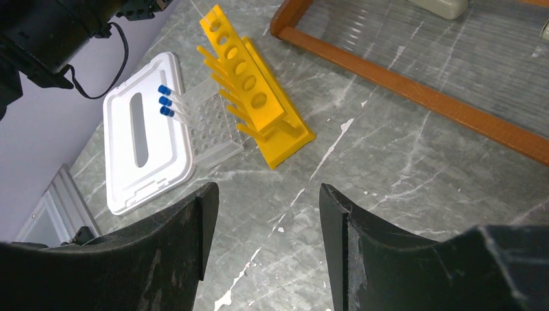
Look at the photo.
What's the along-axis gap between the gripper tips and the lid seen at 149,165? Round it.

23 centimetres

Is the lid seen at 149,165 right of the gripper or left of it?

left

